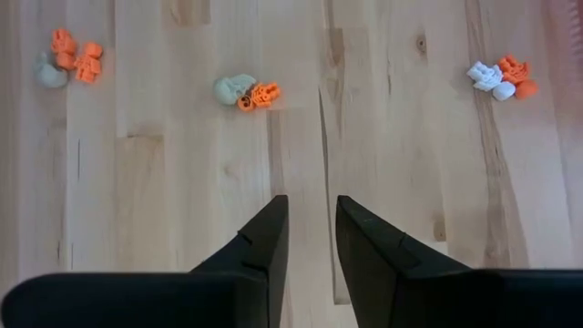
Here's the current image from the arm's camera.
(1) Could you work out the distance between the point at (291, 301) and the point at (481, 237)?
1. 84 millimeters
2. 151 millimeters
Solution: 2.
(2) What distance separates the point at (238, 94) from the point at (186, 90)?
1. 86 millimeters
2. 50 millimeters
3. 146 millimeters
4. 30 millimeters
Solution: 2.
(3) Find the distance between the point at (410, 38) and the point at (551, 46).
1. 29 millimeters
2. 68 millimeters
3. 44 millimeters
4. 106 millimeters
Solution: 4.
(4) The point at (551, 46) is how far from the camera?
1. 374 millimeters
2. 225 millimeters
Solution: 2.
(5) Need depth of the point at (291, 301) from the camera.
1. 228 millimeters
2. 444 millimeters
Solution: 1.
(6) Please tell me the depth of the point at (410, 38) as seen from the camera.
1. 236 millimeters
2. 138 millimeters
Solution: 1.
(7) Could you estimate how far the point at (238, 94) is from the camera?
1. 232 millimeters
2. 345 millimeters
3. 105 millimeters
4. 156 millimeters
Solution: 1.
